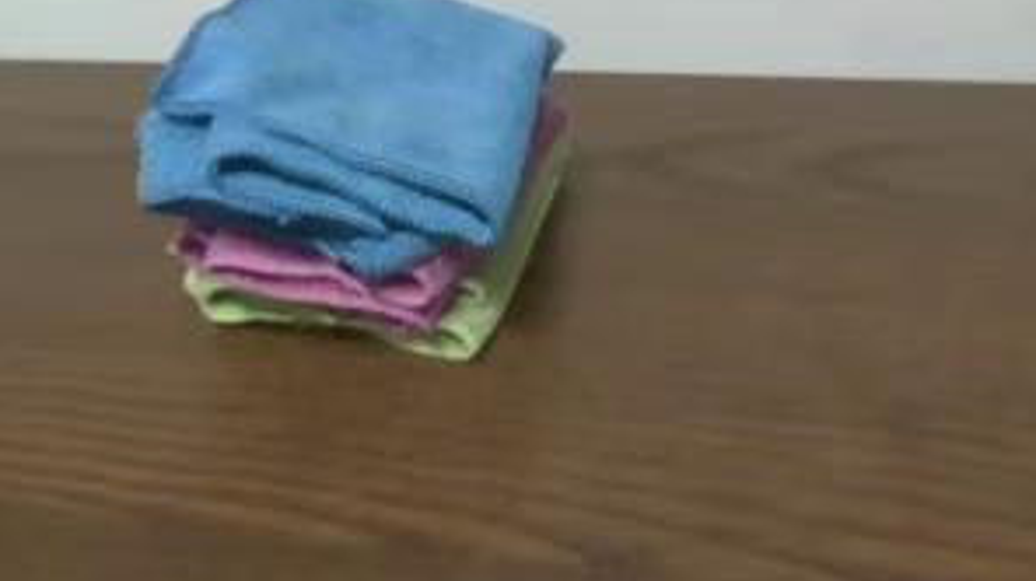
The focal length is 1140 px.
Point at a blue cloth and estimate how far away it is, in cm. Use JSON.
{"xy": [337, 127], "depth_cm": 37.5}
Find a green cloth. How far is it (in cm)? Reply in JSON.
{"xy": [236, 306], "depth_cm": 42.6}
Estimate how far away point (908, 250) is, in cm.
45.3
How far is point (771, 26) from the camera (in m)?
0.627
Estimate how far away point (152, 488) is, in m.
0.358
